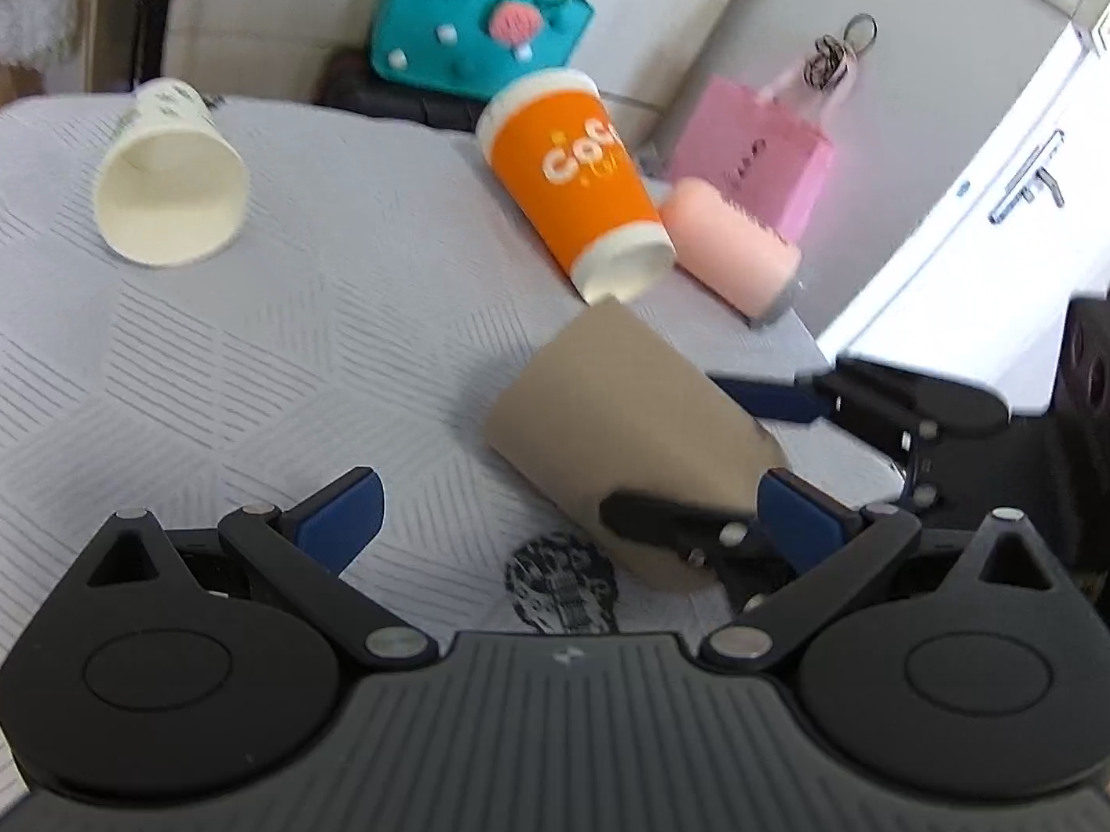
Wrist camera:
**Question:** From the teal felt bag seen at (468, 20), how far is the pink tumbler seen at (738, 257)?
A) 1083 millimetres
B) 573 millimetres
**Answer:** B

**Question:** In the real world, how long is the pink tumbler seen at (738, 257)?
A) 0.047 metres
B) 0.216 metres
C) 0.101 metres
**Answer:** C

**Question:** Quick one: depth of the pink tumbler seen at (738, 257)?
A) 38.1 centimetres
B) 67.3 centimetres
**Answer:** A

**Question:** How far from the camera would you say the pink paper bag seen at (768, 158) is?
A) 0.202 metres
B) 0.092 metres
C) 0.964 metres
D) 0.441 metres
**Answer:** C

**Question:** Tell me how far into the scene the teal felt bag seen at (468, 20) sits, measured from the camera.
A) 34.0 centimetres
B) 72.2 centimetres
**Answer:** B

